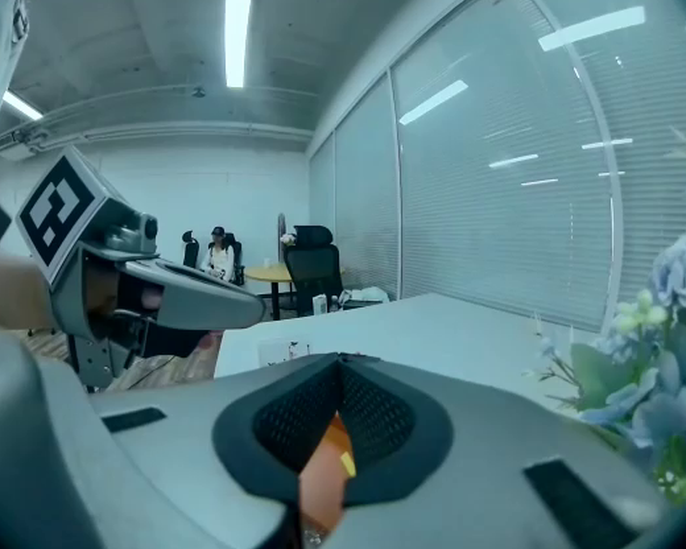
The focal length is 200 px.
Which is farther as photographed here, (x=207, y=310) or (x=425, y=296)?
(x=425, y=296)

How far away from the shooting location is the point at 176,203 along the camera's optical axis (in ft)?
8.300

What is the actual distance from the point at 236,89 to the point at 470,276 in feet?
11.622

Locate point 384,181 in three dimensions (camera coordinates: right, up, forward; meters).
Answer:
(0.315, 0.690, 1.364)

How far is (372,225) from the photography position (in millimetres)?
1571

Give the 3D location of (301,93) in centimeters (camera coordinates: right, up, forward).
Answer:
(-56.2, 246.1, 202.7)

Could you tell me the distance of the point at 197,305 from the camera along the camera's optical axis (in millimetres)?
111

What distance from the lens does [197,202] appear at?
266.2cm

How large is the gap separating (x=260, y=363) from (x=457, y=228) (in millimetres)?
1002

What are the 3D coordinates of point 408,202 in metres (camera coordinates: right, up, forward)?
(0.424, 0.457, 1.190)

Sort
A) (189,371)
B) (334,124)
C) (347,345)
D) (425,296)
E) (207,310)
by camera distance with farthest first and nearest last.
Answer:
(334,124)
(189,371)
(425,296)
(347,345)
(207,310)

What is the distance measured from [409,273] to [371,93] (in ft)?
5.177

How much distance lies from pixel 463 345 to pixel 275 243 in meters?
3.179

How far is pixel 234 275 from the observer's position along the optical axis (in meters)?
2.715

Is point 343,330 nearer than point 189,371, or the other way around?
point 343,330

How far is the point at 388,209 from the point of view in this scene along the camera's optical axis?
136.7 cm

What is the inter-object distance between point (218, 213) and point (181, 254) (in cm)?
93.1

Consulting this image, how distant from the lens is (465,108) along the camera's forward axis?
69.7cm

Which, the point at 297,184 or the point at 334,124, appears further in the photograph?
the point at 297,184

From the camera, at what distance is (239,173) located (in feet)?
9.246

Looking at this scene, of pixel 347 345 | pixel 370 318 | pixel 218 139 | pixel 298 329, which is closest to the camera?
pixel 347 345

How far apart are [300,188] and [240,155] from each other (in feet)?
3.912

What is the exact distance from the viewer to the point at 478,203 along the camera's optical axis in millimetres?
778
